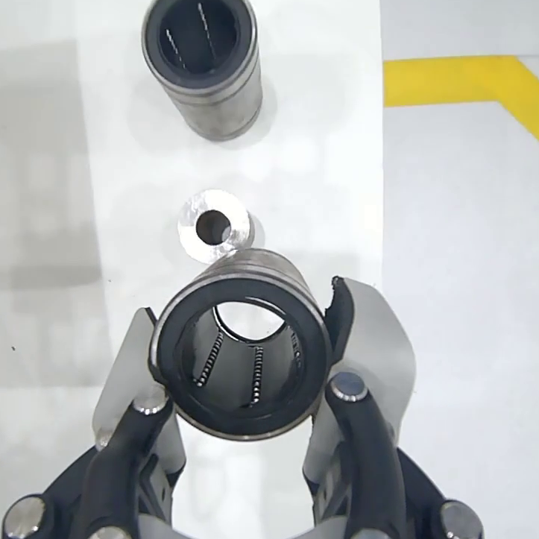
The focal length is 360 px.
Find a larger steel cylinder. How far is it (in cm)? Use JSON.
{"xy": [200, 49], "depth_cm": 18.8}
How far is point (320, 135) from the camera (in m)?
0.21
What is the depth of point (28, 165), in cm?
23.5
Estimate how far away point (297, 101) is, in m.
0.21
